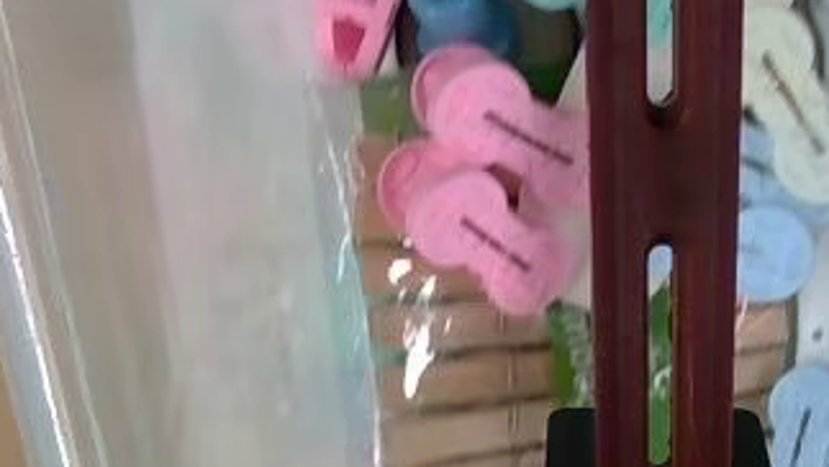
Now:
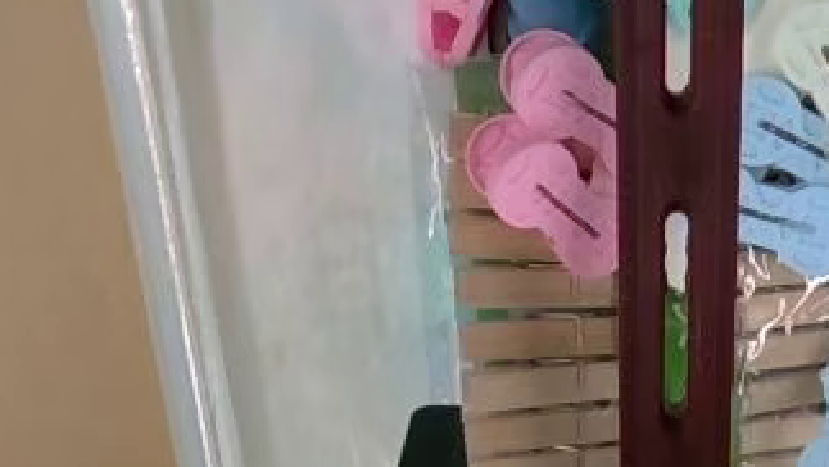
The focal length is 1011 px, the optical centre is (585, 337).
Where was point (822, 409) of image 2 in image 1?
[770, 434]
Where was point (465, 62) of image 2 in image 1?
[371, 78]
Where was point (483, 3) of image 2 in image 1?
[390, 11]
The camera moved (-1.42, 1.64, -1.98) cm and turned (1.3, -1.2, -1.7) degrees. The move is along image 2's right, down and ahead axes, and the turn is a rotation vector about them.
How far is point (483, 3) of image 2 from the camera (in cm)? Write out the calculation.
Same point in image 1: (390, 11)
Lens distortion: small
Without the rotation = (390, 11) rotated by (-1.3, 1.2, 1.7) degrees = (422, 32)
Parallax in x = 422 - 483 = -61 px
Pixels from centre = 422 - 585 = -163 px
Depth = (focal length · move right - pixels from centre · move ahead) / parallax = (1011 · (-1.42) - (-163) · (-1.98)) / (-61) = (-1435.62 - 322.74) / (-61) = -1758.36 / (-61) = 28.8 cm
